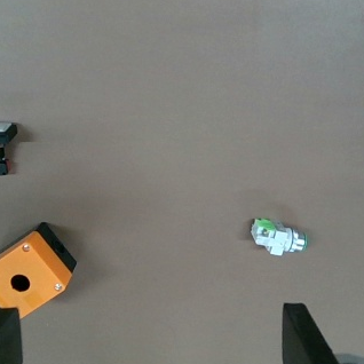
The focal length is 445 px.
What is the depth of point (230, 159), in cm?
53.3
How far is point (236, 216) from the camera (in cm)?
54.9
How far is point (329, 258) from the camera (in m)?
0.562
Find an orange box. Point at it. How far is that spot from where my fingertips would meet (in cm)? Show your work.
Where the fingertips would meet: at (154, 315), depth ~ 16.4 cm
Orange box: at (25, 269), depth ~ 49.8 cm
Forward = object depth - fingertip depth = 49.8 - 16.4 = 33.4 cm
Right of the fingertips ~ -16.6 cm
Down from the fingertips ~ 7.5 cm
Distance = sqrt(forward**2 + right**2 + down**2) = sqrt(33.4**2 + (-16.6)**2 + 7.5**2) = 38.0 cm
